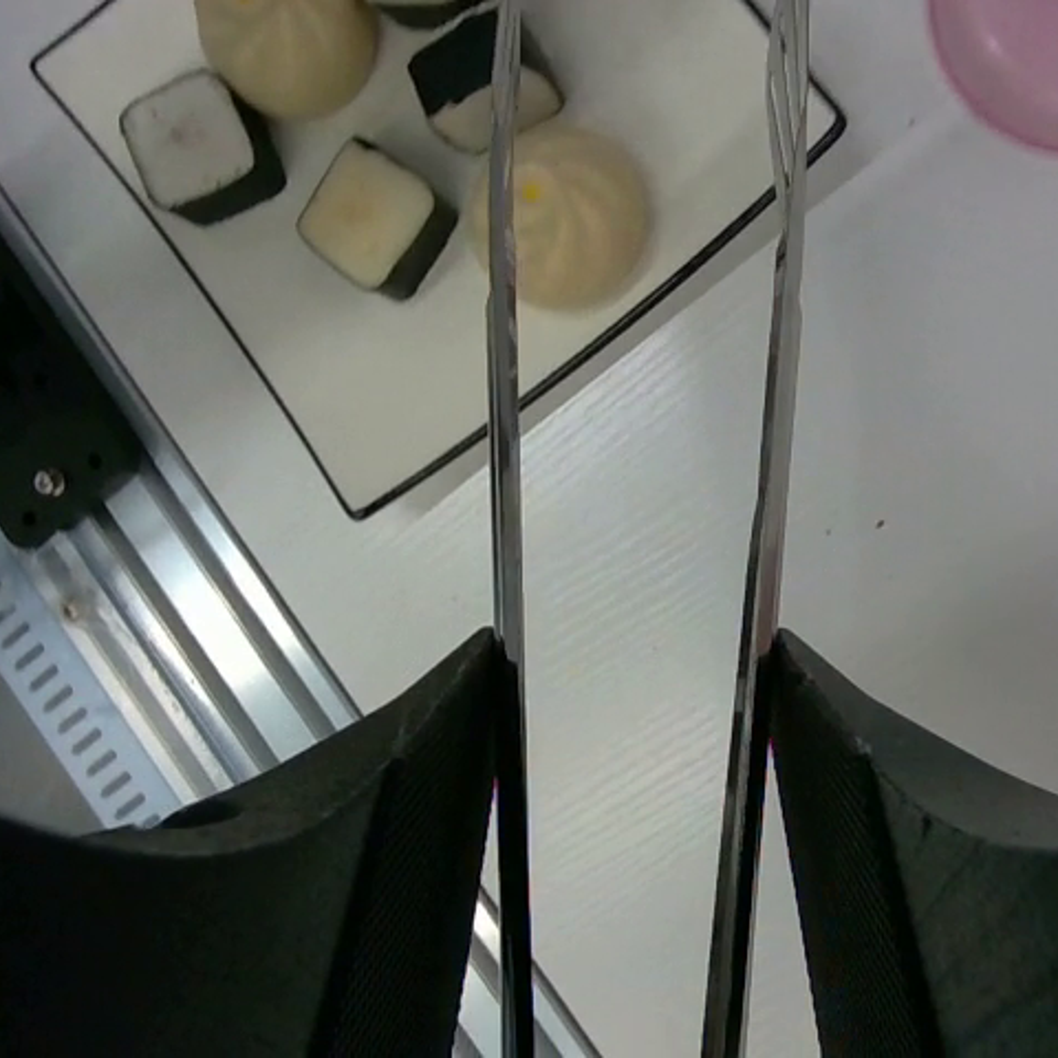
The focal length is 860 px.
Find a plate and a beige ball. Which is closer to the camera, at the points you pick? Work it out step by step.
Plate: at (373, 375), depth ≈ 31.5 cm
Beige ball: at (580, 188), depth ≈ 26.8 cm
Comparison: 26.8 < 31.5
Answer: beige ball
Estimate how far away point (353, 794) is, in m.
0.08
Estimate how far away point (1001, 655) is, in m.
0.30
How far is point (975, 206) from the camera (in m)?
0.28
